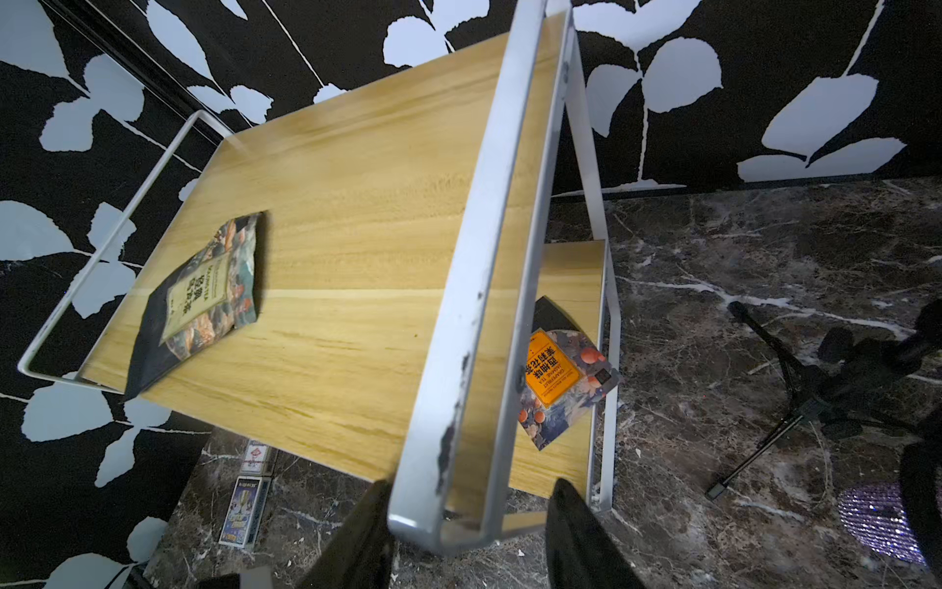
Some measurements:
How far is it, along the gripper's heading, from the fingertips to the orange bag seen at (553,374)? Roughly is fine. Don't use digits. -> One hundred forty-one millimetres
side-to-side offset of the orange bag seen at (553,374) from fingertips
Roughly is fine. Don't use digits. -> Right by sixty-four millimetres
